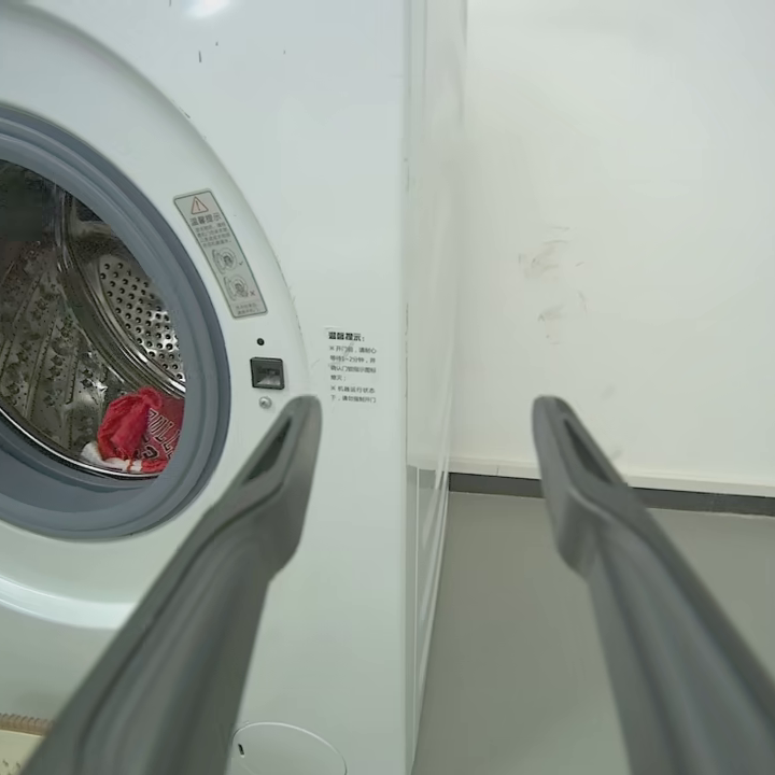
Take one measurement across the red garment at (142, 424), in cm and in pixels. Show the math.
Physical size ≈ 8.3 cm
Edge pixels: (126, 467), (155, 391)
Size in pixels = √((155 - 126)² + (467 - 391)²) = 81 px
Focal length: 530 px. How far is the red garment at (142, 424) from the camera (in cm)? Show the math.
Distance = focal length · physical size / size in pixels = 530 · 8.3 / 81 = 54.3 cm
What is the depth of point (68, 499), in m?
0.475
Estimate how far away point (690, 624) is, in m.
0.065
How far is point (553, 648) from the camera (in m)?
0.737
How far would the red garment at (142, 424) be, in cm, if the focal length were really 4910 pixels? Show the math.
Distance = focal length · physical size / size in pixels = 4910 · 8.3 / 81 = 503.1 cm
